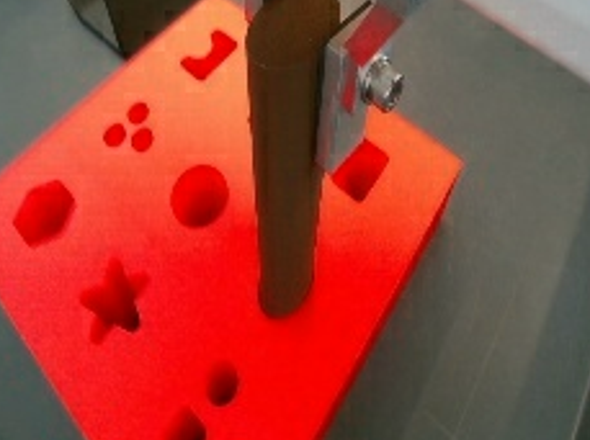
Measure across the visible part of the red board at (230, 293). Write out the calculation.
Actual size ≈ 23.5 cm
Edges: (24, 152), (351, 376)
Apparent size = √((351 - 24)² + (376 - 152)²) = 396 px
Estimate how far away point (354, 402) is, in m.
0.243
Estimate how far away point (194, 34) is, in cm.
32.1
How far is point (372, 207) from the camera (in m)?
0.245
